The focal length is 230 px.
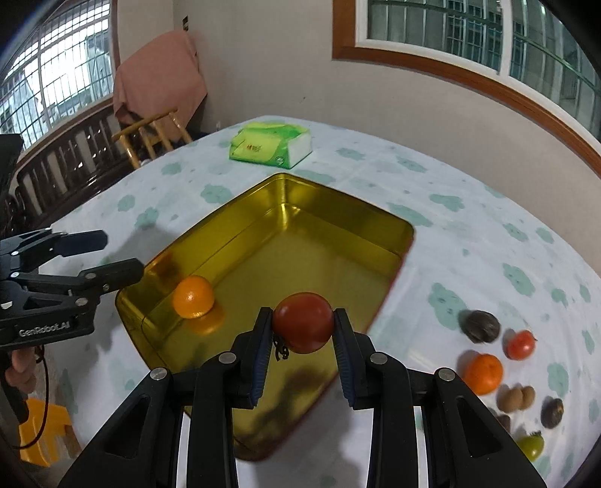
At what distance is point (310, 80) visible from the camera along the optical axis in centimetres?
97.2

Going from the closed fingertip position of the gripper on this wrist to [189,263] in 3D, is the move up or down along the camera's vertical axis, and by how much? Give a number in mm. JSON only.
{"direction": "up", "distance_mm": 27}

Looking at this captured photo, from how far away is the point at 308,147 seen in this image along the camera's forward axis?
406 mm

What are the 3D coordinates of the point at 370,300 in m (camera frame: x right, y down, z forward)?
(0.065, 0.043, 0.207)

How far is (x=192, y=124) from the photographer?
2148mm

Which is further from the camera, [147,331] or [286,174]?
[286,174]

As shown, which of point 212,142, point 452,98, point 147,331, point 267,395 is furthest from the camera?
point 452,98

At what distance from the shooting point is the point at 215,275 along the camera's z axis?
0.228m

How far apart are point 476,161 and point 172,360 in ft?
3.406

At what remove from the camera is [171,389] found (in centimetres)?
6.1

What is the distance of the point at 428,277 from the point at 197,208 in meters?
0.312

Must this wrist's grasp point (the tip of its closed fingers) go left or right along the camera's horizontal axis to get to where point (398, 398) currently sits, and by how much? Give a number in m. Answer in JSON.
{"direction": "right", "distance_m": 0.029}

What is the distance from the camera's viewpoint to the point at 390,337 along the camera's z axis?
0.594 feet

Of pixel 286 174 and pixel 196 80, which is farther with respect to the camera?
pixel 196 80

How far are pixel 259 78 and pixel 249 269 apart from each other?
152.7 centimetres

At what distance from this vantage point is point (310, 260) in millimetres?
241

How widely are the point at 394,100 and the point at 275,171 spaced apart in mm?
780

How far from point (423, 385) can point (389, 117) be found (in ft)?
3.475

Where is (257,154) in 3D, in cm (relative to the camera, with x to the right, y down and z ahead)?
(-7.6, -17.4, 37.0)

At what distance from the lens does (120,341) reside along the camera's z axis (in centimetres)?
17.0

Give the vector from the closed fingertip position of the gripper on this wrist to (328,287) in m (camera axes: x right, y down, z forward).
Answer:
(0.025, -0.005, 0.089)

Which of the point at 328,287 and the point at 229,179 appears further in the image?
the point at 229,179

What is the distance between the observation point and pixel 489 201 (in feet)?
1.089

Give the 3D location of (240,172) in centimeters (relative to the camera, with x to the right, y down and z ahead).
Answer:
(-10.5, -14.3, 37.4)

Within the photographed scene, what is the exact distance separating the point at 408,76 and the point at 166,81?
6.338 ft

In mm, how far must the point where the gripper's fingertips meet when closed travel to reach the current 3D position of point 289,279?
98

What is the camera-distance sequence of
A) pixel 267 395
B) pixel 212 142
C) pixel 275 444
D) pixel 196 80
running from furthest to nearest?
1. pixel 196 80
2. pixel 212 142
3. pixel 267 395
4. pixel 275 444
